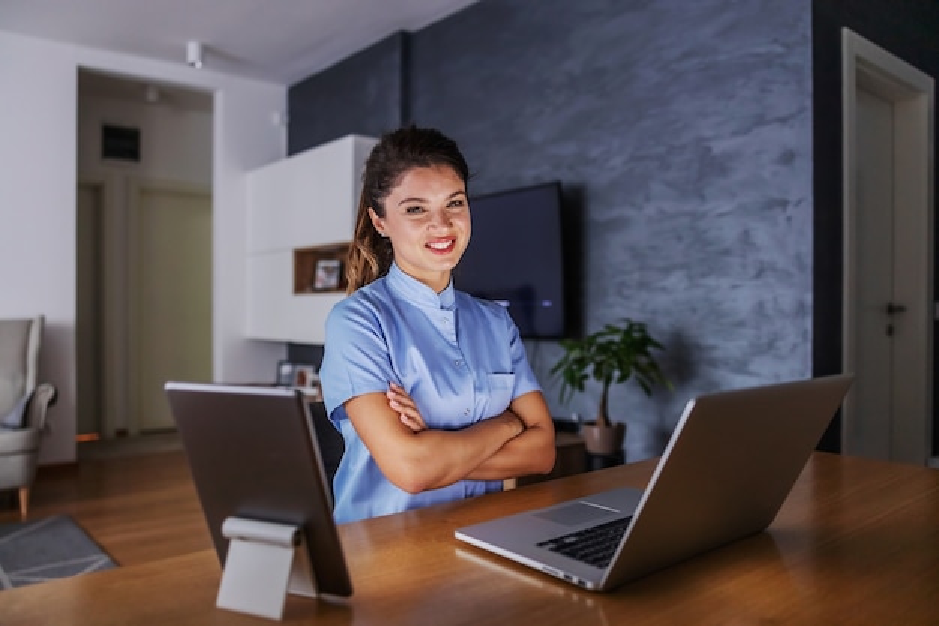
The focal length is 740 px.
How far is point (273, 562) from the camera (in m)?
0.688
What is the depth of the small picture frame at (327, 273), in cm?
498.4
